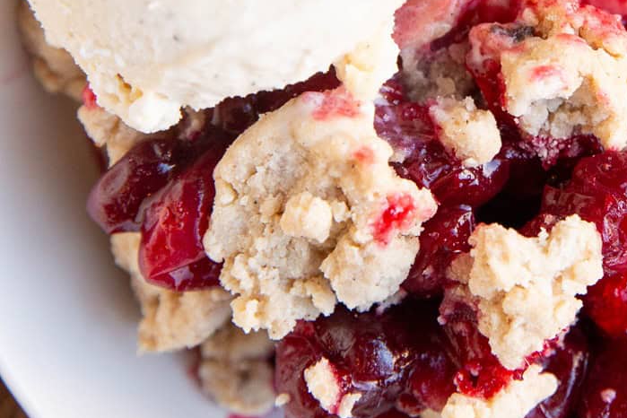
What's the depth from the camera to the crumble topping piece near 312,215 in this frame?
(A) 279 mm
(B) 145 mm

A

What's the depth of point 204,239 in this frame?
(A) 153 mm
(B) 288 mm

B

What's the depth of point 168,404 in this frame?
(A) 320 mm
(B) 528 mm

A

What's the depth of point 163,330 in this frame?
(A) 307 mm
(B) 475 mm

A

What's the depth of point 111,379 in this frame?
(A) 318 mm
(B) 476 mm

A

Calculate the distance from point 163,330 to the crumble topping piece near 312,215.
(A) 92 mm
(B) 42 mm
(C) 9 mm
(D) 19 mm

B

